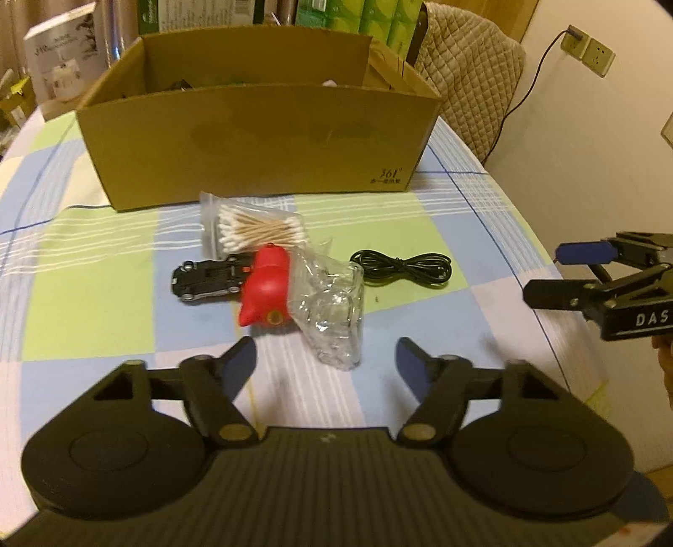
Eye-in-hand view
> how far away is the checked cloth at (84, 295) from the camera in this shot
Estimated at 0.220 m.
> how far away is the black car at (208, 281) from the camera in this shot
Estimated at 0.233 m.
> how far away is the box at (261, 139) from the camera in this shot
Estimated at 0.255 m.
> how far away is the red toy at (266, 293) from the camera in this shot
Estimated at 0.210 m.
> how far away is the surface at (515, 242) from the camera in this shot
Estimated at 0.350 m.
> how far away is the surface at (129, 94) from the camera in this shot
Estimated at 0.272 m.
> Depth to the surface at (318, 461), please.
Looks like 0.052 m.
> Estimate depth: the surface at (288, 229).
The surface at (288, 229) sits about 0.272 m away.
